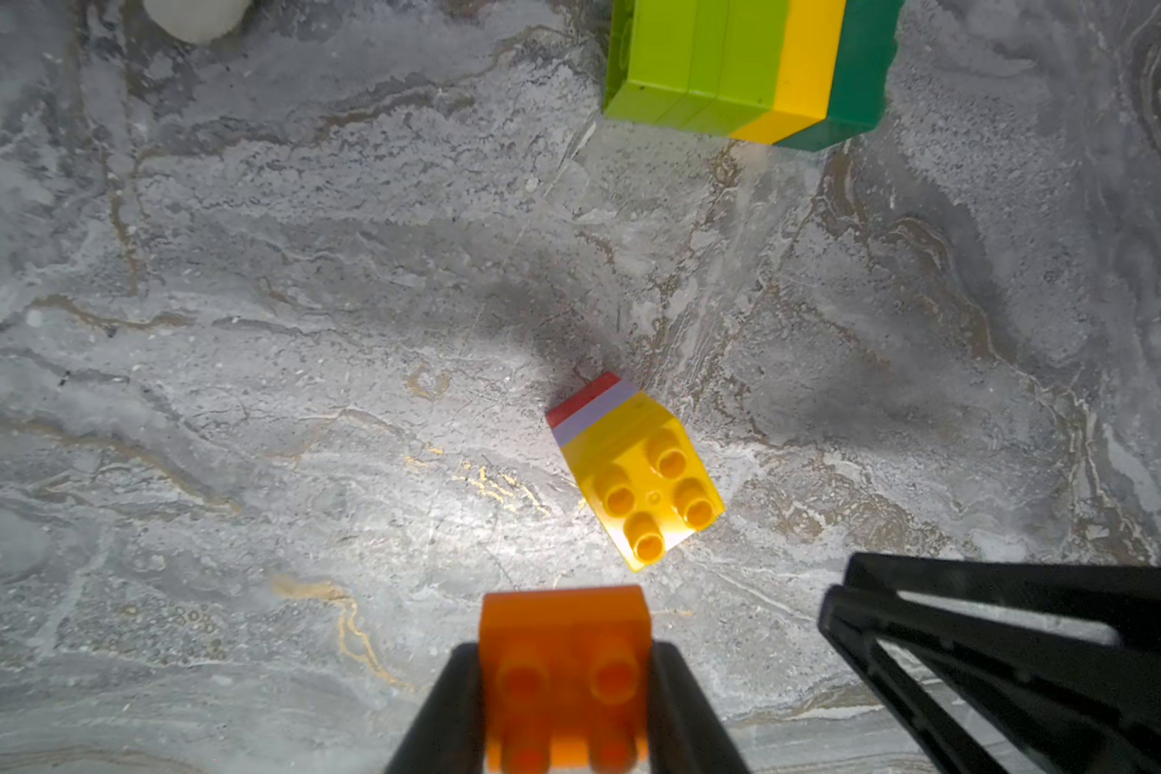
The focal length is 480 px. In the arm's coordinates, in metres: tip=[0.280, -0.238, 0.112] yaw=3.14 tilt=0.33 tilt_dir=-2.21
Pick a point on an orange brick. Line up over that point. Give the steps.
Orange brick: pixel (567, 685)
Going straight down, the gripper lands at: (570, 672)
Offset right in the picture ~ -0.002 m
Offset up in the picture ~ 0.005 m, ignoring height (the point only appears below the landing spot because of the viewpoint)
Picture right, in the arm's axes = (cos(yaw), sin(yaw)) = (cos(3.14), sin(3.14)) = (-1.000, 0.002)
Picture up, in the arm's axes = (-sin(yaw), cos(yaw)) = (-0.002, -1.000)
Move = offset right * picture right + offset up * picture up = -0.002 * (-1.000, 0.002) + 0.005 * (-0.002, -1.000) = (0.002, -0.005) m
Target = tip + move = (0.280, -0.238) + (0.002, -0.005) = (0.282, -0.243) m
Distance to move = sqrt(0.002**2 + (-0.005)**2) = 0.005 m
Lined up already (within 0.02 m)? 0.005 < 0.02, so yes
